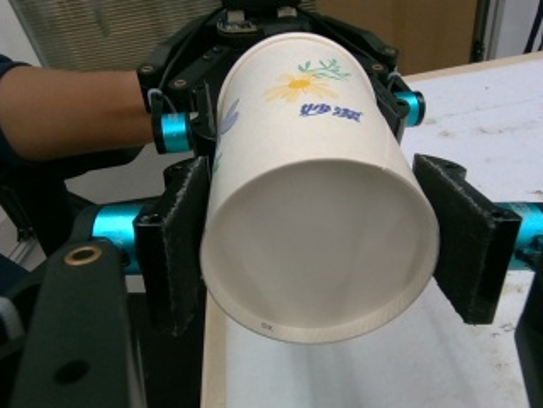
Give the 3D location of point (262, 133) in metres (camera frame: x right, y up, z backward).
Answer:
(-0.002, 0.015, -0.081)

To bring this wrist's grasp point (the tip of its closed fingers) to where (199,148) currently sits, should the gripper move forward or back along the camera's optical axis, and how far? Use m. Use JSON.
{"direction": "forward", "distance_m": 0.019}

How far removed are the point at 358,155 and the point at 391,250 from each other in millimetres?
23

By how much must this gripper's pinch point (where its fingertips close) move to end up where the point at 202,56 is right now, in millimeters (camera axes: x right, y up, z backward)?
(-44, 75, -60)

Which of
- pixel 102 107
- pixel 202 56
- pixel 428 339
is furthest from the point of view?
pixel 102 107

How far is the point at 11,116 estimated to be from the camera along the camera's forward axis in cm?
31.7

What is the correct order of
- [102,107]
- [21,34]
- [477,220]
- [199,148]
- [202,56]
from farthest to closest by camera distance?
[21,34] > [102,107] > [202,56] > [199,148] > [477,220]

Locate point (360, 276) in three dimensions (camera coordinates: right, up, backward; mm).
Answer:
(20, -16, -82)

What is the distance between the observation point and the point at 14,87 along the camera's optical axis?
31.4cm

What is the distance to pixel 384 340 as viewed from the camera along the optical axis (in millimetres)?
211

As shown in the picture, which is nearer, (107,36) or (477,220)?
(477,220)

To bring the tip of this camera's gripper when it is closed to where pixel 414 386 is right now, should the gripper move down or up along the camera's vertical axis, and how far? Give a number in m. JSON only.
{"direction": "down", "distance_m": 0.088}

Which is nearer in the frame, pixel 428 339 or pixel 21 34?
pixel 428 339

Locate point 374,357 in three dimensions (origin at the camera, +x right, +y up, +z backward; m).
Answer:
(0.057, -0.086, -0.204)

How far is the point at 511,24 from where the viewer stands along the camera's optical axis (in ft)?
5.53

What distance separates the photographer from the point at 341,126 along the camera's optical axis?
0.08 metres

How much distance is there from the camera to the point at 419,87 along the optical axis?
51.7 cm

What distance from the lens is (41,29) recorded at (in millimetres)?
1632

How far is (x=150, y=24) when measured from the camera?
5.495ft

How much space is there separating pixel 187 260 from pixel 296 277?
0.02 m

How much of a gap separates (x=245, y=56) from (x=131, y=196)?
1.57m

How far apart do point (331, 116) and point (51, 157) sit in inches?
13.90

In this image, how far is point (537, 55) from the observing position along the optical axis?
55.6 centimetres

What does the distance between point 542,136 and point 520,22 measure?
1.76 metres

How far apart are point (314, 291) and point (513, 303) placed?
19.3cm

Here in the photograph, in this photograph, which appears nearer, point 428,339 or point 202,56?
point 202,56

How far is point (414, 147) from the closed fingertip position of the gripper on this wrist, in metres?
0.32
